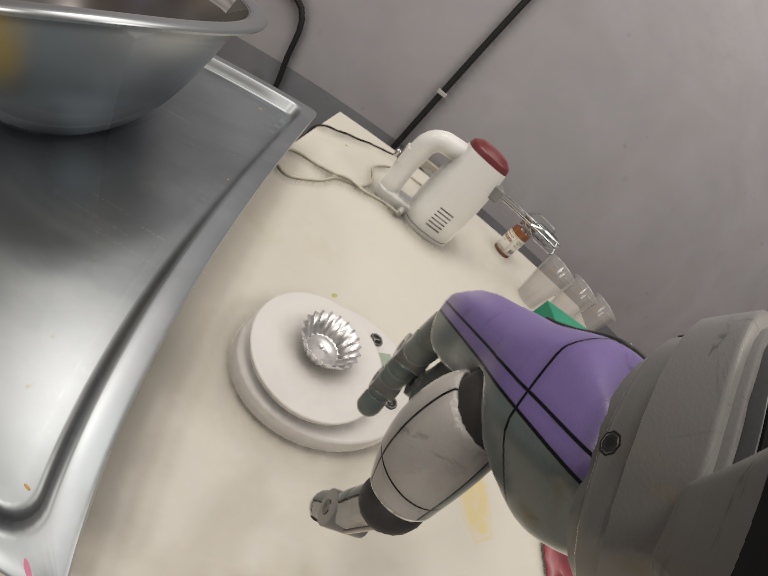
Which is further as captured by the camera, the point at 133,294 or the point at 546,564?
the point at 546,564

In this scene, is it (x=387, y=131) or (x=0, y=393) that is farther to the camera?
(x=387, y=131)

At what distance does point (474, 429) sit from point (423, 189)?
51.2 cm

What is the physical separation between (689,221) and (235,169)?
125.9cm

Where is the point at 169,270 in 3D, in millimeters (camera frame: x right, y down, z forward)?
(-131, -11, 199)

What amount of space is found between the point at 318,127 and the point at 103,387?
59.3 cm

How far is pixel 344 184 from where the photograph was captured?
541mm

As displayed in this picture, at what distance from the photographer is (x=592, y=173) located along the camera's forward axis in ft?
2.907

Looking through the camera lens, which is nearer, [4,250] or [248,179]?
[4,250]

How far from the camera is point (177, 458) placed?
192mm

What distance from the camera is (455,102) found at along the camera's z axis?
851mm

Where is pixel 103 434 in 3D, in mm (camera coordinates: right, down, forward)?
(-126, 66, 123)

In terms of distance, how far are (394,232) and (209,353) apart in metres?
0.347

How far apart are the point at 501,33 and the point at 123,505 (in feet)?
3.395

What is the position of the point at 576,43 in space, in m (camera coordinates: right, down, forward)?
(0.478, -0.607, 0.689)

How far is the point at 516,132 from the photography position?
868mm

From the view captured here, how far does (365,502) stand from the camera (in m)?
0.099

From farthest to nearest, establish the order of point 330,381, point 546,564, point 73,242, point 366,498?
point 546,564 → point 330,381 → point 73,242 → point 366,498

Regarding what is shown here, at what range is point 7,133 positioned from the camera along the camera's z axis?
0.168 m

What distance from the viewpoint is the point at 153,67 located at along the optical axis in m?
0.183

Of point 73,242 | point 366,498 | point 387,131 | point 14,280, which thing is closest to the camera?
point 366,498

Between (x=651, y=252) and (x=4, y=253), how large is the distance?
4.563 feet

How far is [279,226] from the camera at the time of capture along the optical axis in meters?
0.392
